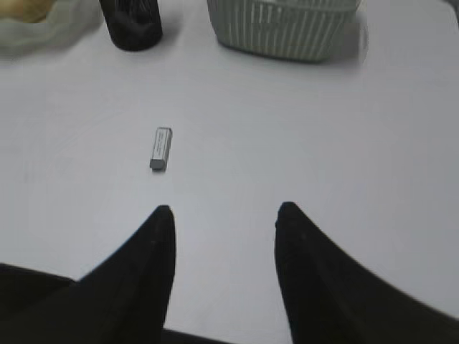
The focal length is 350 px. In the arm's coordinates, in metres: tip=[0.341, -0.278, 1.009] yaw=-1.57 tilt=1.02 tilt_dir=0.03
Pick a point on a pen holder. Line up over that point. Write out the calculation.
Pen holder: at (132, 22)
Where the gripper would land: (235, 331)
Error right in the image ~ -0.127 m
Error up in the image ~ 0.365 m
Image right, in the arm's axes = (cos(yaw), sin(yaw)) = (cos(-1.57), sin(-1.57)) = (0.001, -1.000)
Image up, in the arm's axes = (-sin(yaw), cos(yaw)) = (1.000, 0.001)
Move = error right * image right + error up * image up = -0.127 * (0.001, -1.000) + 0.365 * (1.000, 0.001) = (0.365, 0.127) m
New position = tip + move = (0.341, -0.278) + (0.365, 0.127) = (0.706, -0.151) m
Distance to move = sqrt(0.365**2 + 0.127**2) = 0.386 m
Already lined up (within 0.02 m)? 0.386 >= 0.02, so no
